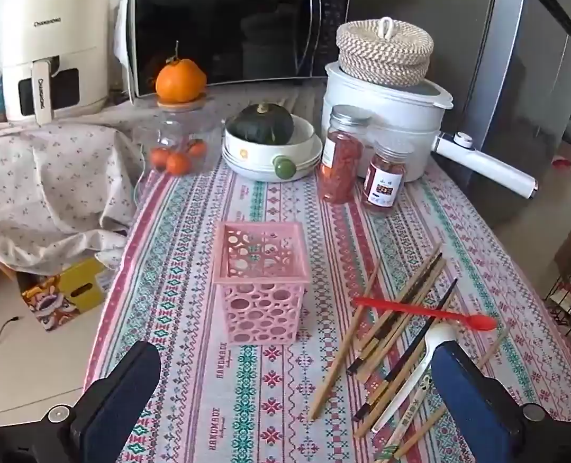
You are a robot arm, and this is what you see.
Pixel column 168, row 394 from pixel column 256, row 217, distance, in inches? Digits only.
10.9
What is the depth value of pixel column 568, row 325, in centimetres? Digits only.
39.5
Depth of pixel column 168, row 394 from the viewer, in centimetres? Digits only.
25.6
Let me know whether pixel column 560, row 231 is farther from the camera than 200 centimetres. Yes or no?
no
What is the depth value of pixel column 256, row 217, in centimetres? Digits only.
46.5
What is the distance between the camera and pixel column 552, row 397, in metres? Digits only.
0.242
